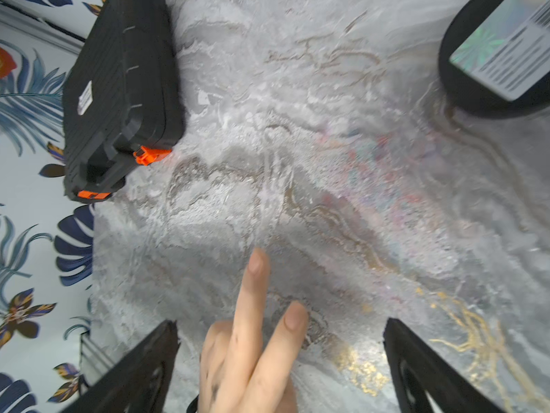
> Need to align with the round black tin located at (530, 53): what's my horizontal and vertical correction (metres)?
right: 0.150, then up: 0.100
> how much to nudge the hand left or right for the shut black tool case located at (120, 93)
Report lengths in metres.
left: 0.244
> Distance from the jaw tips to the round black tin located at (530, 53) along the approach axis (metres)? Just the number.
0.102
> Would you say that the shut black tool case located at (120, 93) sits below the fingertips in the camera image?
no
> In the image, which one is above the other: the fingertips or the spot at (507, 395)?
the fingertips
